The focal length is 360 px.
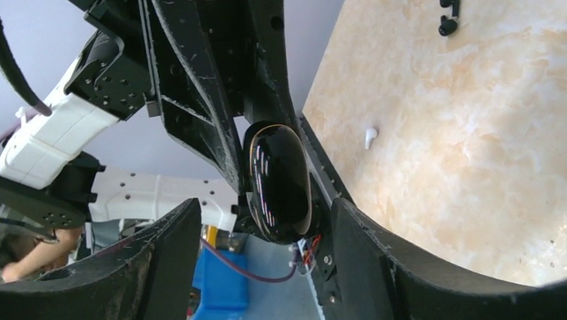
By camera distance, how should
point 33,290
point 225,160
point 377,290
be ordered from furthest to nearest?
point 225,160, point 377,290, point 33,290

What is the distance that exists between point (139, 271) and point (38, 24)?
0.73m

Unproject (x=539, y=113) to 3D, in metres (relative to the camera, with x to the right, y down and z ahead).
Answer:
(0.200, -0.037, 0.279)

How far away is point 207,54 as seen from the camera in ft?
0.55

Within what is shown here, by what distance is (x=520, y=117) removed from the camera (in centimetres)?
29.3

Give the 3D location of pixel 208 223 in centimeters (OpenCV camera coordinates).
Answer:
(-10.9, 9.2, 51.0)

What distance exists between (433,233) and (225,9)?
0.29 meters

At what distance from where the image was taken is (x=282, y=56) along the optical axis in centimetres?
18.4

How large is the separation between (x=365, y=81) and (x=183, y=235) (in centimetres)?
46.3

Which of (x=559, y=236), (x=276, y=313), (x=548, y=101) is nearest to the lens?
(x=559, y=236)

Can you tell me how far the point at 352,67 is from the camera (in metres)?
0.57

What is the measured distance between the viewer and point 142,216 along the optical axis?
481 millimetres

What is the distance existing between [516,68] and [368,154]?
0.22m

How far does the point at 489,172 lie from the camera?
312mm

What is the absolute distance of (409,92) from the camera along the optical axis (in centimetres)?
43.3

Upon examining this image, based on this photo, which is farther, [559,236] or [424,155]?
[424,155]

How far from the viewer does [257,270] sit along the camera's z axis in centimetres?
82.6

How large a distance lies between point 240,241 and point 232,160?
32.52 inches

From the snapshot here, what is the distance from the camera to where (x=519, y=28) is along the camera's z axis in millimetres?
306

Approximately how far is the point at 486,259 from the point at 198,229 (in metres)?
0.27

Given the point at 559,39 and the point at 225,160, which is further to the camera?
the point at 559,39

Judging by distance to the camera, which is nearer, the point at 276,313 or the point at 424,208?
the point at 424,208

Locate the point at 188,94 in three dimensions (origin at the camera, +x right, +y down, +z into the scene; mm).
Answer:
(-53, -37, 196)
